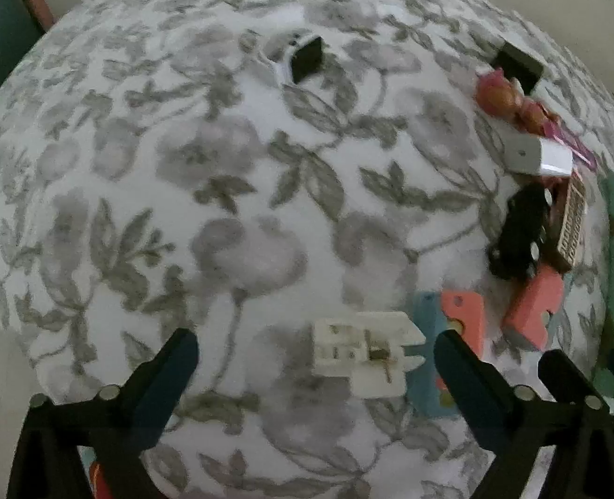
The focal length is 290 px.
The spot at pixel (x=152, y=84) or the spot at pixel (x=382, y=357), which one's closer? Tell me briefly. It looks like the spot at pixel (x=382, y=357) is nearer.
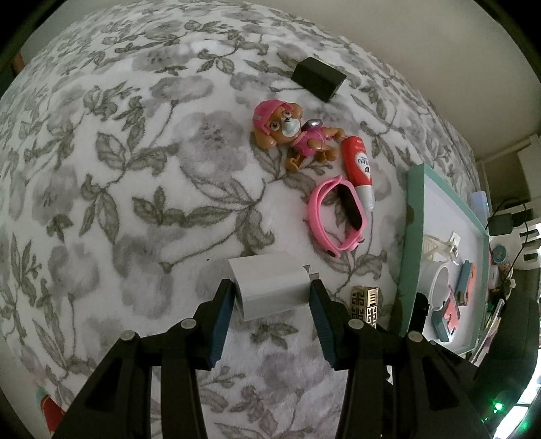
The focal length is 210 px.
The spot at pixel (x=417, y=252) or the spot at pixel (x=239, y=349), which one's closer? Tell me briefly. It looks like the spot at pixel (x=239, y=349) is nearer.
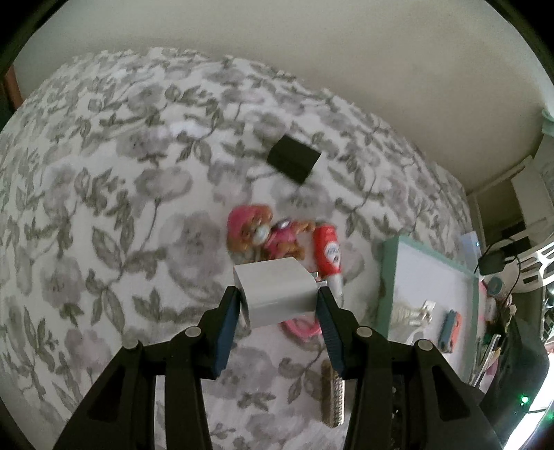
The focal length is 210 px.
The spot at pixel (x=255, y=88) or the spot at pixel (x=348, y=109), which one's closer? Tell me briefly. It looks like the spot at pixel (x=255, y=88) is nearer.
